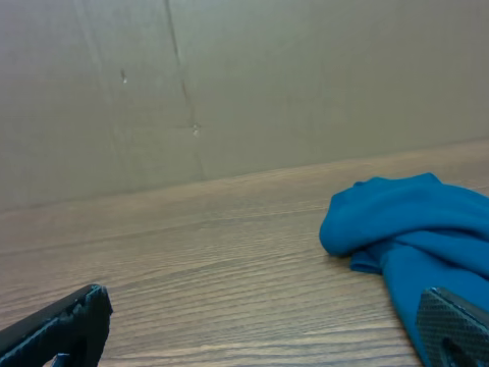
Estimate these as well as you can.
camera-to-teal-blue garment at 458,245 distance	27.6 centimeters.
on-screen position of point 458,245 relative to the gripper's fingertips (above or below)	Above.
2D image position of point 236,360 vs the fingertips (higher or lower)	Lower.
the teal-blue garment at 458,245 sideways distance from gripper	16.4 centimeters right.
